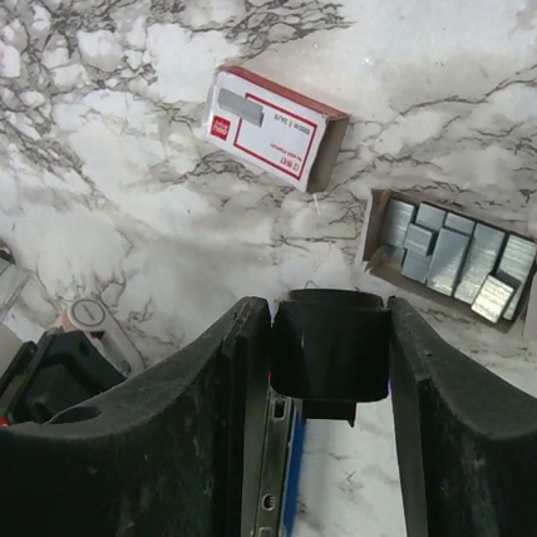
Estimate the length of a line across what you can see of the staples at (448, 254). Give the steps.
True span ≈ 2.8 cm
Edges: (436, 291), (456, 231)
Span in pixels = √((456 - 436)² + (291 - 231)²) = 63 px
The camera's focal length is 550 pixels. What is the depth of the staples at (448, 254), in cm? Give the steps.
Depth = focal length · true span / span in pixels = 550 · 2.8 / 63 = 24.4 cm
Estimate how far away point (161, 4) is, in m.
0.288
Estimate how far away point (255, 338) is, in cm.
12.1
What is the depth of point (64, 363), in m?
0.264
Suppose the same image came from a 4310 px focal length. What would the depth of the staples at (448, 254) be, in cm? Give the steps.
Depth = focal length · true span / span in pixels = 4310 · 2.8 / 63 = 191.6 cm
